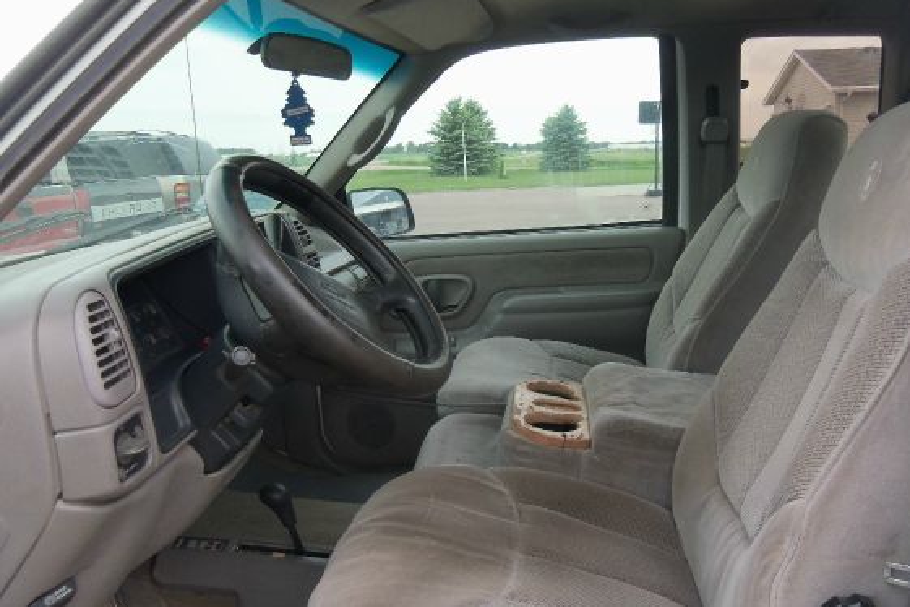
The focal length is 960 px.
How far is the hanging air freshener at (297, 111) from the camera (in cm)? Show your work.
Edge pixels: (293, 75), (301, 146)
Real size ≈ 19.7 cm
Size in the image = √((301 - 293)² + (146 - 75)²) = 71 px
Depth = focal length · real size / size in the image = 960 · 19.7 / 71 = 266.4 cm
